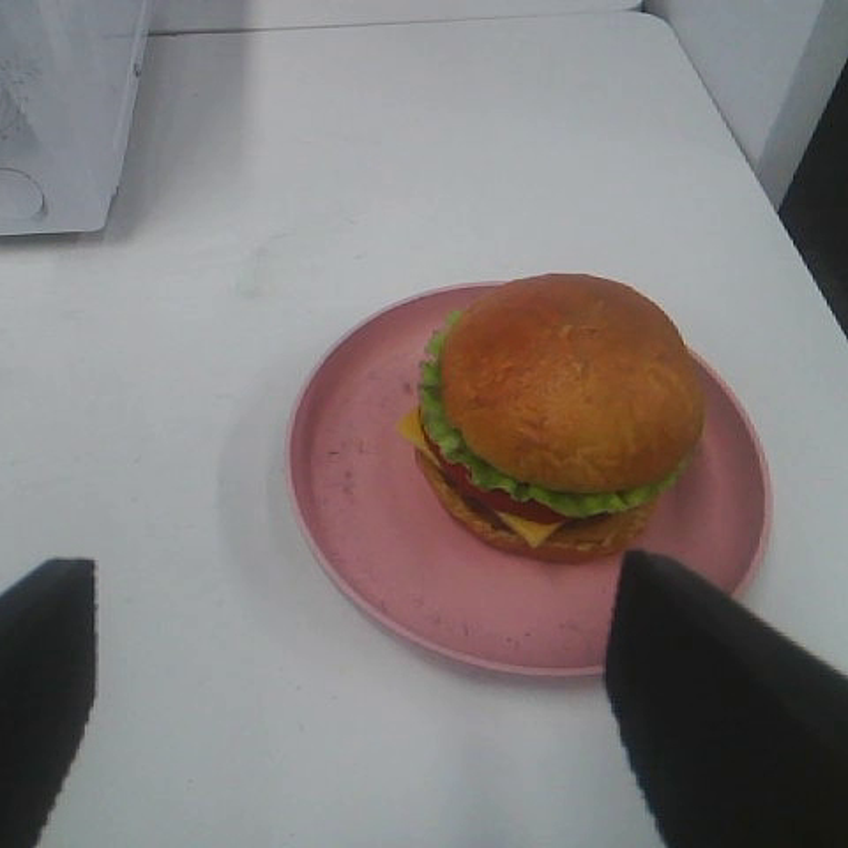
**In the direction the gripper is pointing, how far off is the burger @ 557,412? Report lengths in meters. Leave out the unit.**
0.198

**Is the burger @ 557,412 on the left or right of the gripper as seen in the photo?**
right

